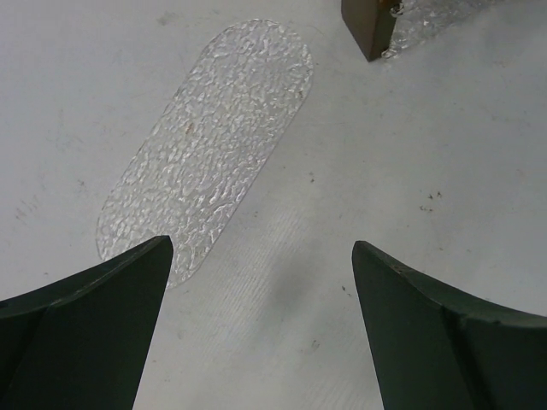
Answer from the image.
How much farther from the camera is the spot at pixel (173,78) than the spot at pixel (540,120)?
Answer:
About 61 mm.
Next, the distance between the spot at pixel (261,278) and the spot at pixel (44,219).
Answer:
About 232 mm.
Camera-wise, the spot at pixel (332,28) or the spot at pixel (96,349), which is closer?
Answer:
The spot at pixel (96,349).
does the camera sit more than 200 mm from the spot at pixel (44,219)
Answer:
Yes.
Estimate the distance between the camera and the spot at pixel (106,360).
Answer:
About 94 mm.
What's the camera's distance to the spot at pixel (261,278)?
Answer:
About 297 mm.
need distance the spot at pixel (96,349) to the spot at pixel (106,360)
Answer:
About 7 mm.
